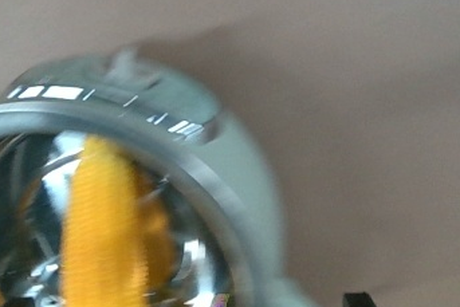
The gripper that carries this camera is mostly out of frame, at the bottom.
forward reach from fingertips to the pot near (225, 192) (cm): 9
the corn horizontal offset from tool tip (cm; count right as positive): -6
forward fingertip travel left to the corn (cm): 13
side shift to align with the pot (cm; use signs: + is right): 1
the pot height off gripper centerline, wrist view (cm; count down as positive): -1
